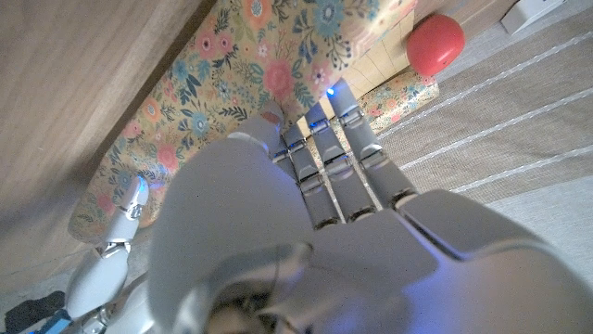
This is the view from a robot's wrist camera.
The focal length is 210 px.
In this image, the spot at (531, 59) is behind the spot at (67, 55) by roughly 35.8 centimeters.
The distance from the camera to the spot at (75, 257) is 52.2 centimeters.
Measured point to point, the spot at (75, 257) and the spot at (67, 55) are 62.3 centimeters apart.
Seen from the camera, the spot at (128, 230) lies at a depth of 21.0 centimeters.
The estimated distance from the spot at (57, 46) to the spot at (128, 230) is 15.2 centimeters.
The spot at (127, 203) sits 20.6 centimeters from the camera.
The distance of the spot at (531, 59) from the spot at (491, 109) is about 11.9 centimeters.
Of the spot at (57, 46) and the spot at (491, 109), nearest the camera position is the spot at (57, 46).
